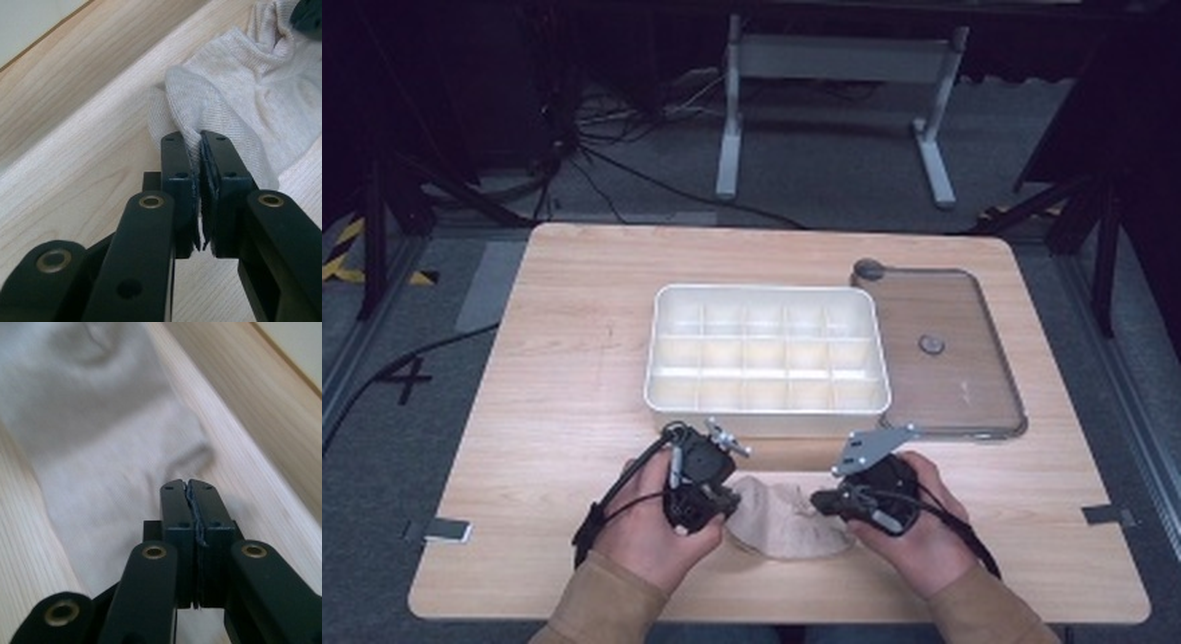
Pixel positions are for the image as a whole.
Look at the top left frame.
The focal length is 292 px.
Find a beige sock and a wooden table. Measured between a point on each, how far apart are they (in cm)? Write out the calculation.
Beige sock: at (268, 87), depth ≈ 17.2 cm
Wooden table: at (23, 166), depth ≈ 15.4 cm
Offset across the image ≈ 14.4 cm
Depth offset = 17.2 - 15.4 = 1.8 cm
Total distance = sqrt(offset across the image^2 + depth offset^2) = sqrt(14.4^2 + 1.8^2) = 14.5 cm
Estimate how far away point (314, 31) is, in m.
0.140
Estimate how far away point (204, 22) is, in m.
0.177
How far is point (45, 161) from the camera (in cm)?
15.6
